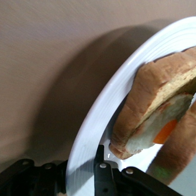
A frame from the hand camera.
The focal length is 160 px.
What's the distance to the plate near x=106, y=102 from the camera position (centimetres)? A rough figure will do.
10

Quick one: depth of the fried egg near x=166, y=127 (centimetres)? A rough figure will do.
15

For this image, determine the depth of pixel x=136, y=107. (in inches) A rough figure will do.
4

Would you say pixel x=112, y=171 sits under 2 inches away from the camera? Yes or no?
no

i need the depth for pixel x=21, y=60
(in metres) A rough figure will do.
0.09

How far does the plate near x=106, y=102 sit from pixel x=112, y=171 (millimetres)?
60

